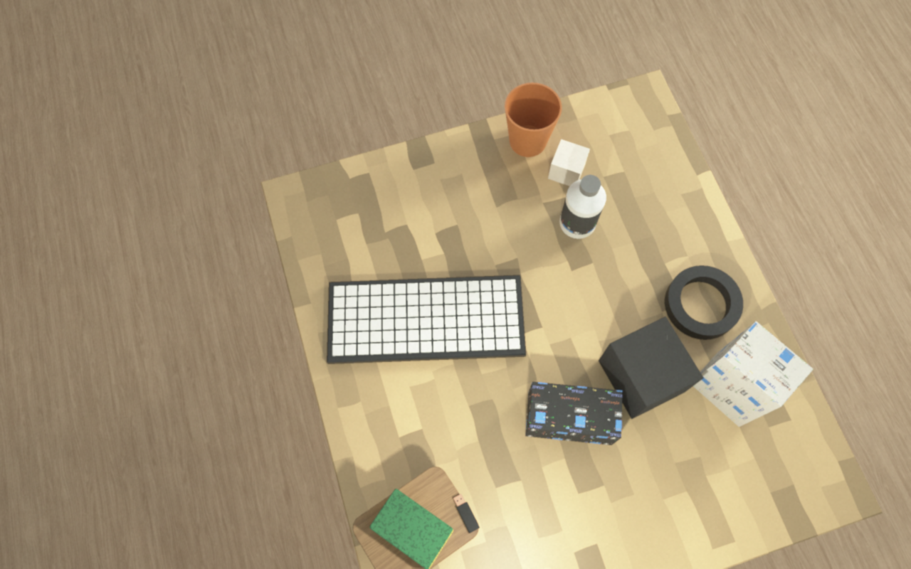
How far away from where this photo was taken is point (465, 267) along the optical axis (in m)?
1.174

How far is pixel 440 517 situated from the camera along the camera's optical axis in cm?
95.8

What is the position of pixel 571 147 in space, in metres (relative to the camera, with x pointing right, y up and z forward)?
(0.187, 0.222, 1.192)

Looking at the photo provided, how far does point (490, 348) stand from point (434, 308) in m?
0.106

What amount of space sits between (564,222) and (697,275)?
0.719 ft

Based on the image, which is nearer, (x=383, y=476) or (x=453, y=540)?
(x=453, y=540)

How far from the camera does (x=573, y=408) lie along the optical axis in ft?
3.354

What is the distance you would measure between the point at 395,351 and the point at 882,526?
4.708 ft

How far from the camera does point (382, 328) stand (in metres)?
1.125

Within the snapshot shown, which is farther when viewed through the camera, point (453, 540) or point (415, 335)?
point (415, 335)

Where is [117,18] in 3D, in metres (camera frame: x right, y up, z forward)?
(-1.095, 0.865, 2.390)

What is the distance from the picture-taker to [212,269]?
2078 millimetres

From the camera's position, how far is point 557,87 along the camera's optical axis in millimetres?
2279

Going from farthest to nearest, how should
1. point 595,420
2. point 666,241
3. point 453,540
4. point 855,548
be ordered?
point 855,548
point 666,241
point 595,420
point 453,540

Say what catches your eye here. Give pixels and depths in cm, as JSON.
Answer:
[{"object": "cube", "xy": [568, 163], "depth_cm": 118.2}]

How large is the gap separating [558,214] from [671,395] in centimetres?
35.3

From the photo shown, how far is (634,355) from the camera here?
1021 mm

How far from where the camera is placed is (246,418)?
6.331 feet
